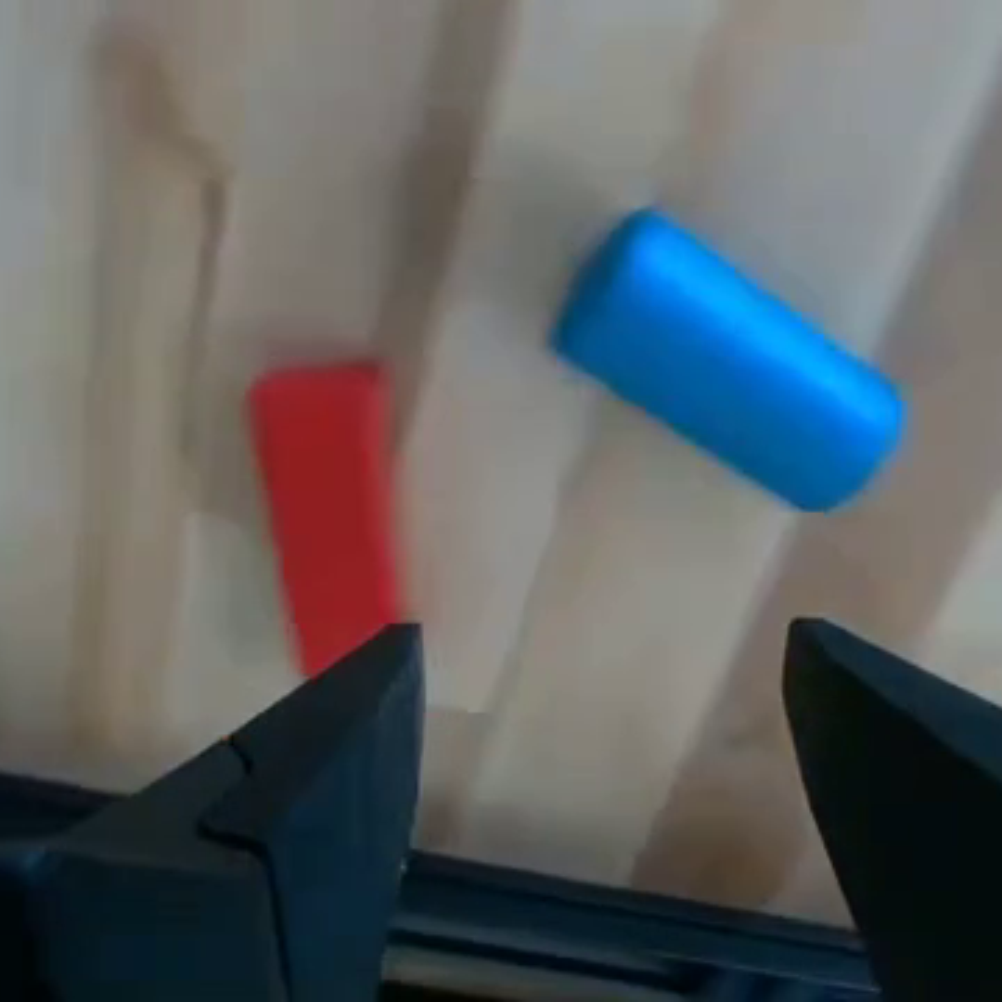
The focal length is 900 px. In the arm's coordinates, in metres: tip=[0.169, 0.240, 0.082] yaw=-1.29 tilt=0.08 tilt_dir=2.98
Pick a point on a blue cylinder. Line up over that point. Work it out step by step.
Blue cylinder: at (730, 363)
Where the gripper would land: (593, 410)
Gap right in the image ≈ 0.023 m
Gap up in the image ≈ 0.016 m
Image right, in the arm's axes = (cos(yaw), sin(yaw)) = (cos(-1.29), sin(-1.29)) = (0.277, -0.961)
Image up, in the arm's axes = (-sin(yaw), cos(yaw)) = (0.961, 0.277)
Move = gap right · image right + gap up · image up = 0.023 · (0.277, -0.961) + 0.016 · (0.961, 0.277) = (0.022, -0.018) m
Target = tip + move = (0.169, 0.240) + (0.022, -0.018) = (0.191, 0.222) m
Length of the move = √(0.022² + (-0.018)²) = 0.028 m
Lined up to begin with (within 0.02 m)? 0.028 ≥ 0.02, so no
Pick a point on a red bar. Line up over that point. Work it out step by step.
Red bar: at (327, 510)
Where the gripper would land: (593, 410)
Gap right in the image ≈ -0.057 m
Gap up in the image ≈ -0.019 m
Image right, in the arm's axes = (cos(yaw), sin(yaw)) = (cos(-1.29), sin(-1.29)) = (0.277, -0.961)
Image up, in the arm's axes = (-sin(yaw), cos(yaw)) = (0.961, 0.277)
Move = gap right · image right + gap up · image up = -0.057 · (0.277, -0.961) + (-0.019) · (0.961, 0.277) = (-0.034, 0.050) m
Target = tip + move = (0.169, 0.240) + (-0.034, 0.050) = (0.135, 0.290) m
Length of the move = √((-0.034)² + 0.050²) = 0.060 m
Lined up to begin with (within 0.02 m)? 0.060 ≥ 0.02, so no
